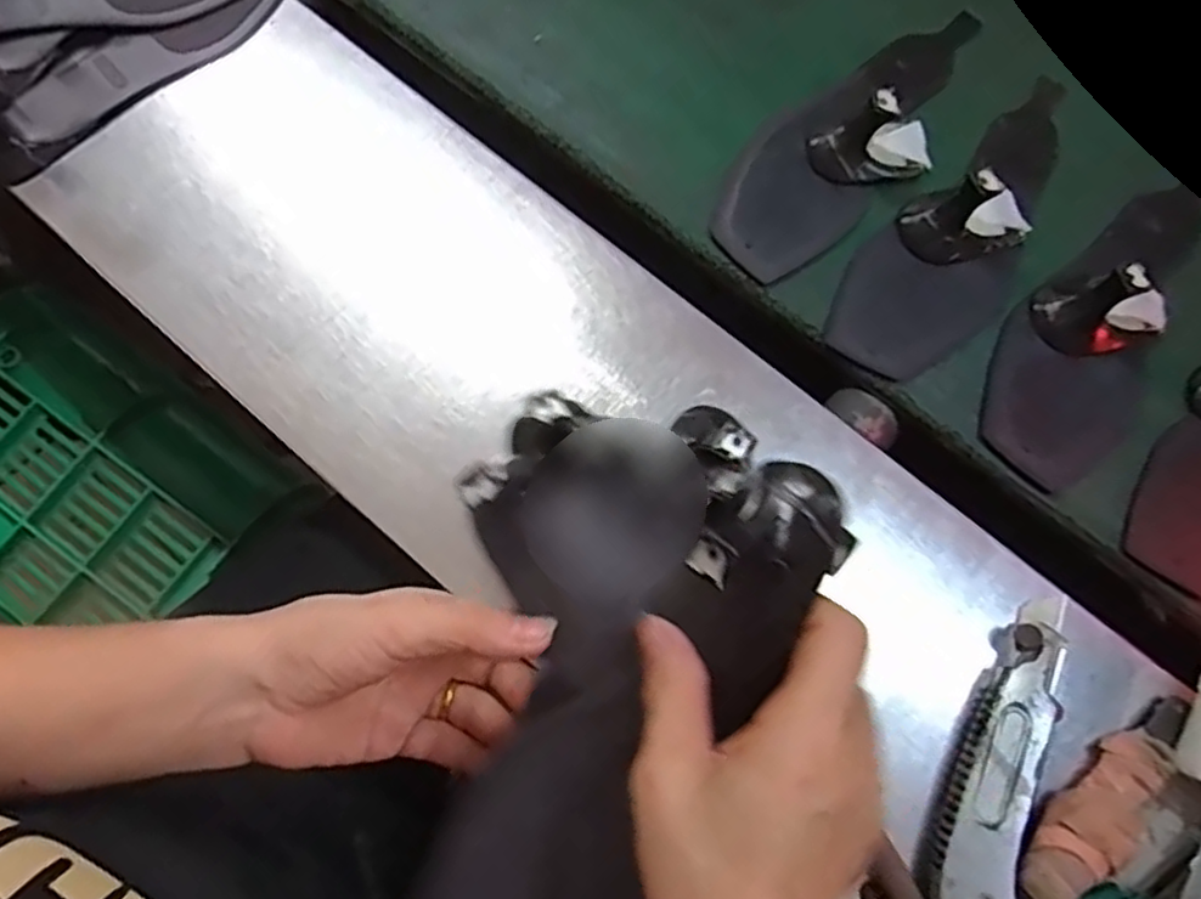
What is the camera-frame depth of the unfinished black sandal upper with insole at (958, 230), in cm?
44.8
